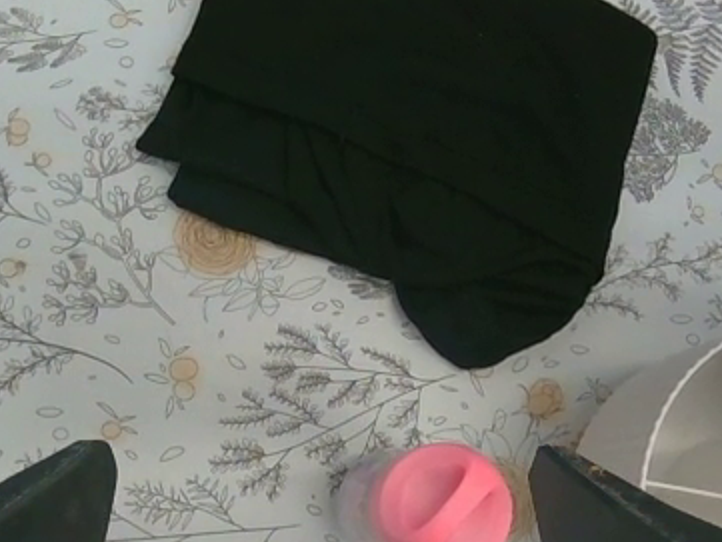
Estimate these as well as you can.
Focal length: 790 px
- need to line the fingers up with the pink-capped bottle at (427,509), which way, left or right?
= right
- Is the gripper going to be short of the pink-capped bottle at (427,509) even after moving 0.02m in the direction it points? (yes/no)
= yes
